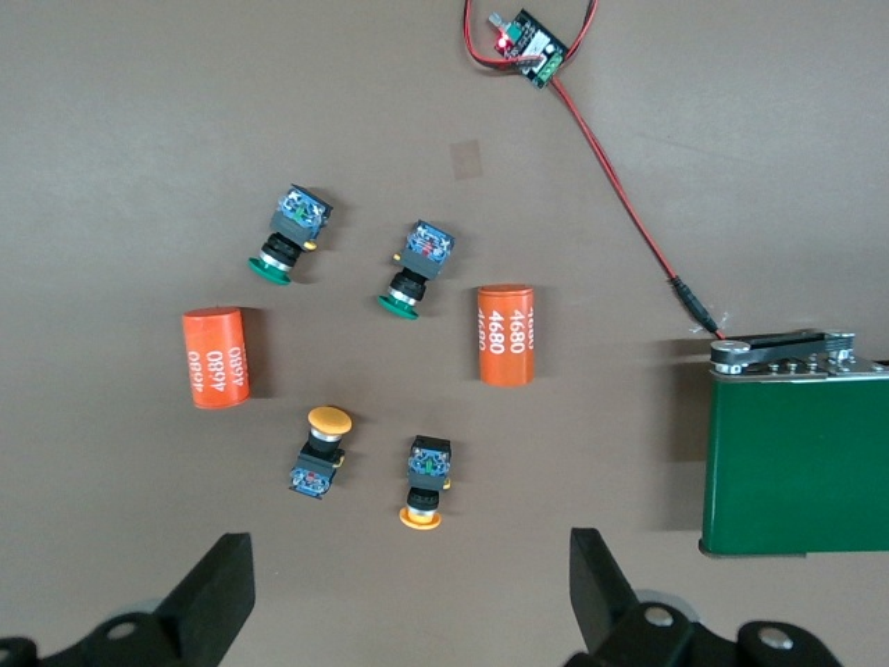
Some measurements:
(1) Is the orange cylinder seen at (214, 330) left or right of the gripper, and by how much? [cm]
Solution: left 18.5
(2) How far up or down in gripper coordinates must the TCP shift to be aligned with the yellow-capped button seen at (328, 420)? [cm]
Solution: down 3.7
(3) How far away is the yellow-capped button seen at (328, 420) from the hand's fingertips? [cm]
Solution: 32.7
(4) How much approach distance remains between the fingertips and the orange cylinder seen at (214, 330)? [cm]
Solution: 28.6
